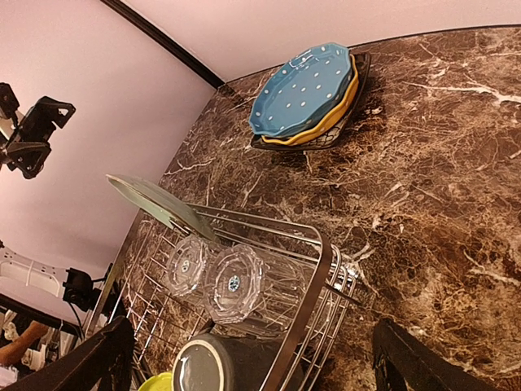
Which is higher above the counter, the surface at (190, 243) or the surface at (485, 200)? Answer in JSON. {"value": "surface at (190, 243)"}
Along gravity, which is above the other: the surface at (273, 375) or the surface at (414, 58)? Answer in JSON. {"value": "surface at (273, 375)"}
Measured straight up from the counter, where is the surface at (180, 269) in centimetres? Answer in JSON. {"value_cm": 11.4}
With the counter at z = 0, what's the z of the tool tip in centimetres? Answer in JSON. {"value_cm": 17.7}
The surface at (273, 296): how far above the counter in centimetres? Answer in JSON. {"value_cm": 9.4}
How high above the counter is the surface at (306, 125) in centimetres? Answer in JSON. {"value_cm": 5.2}
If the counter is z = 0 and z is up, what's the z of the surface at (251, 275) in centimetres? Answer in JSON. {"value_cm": 11.3}
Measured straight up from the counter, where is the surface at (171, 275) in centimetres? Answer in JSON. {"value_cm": 11.5}
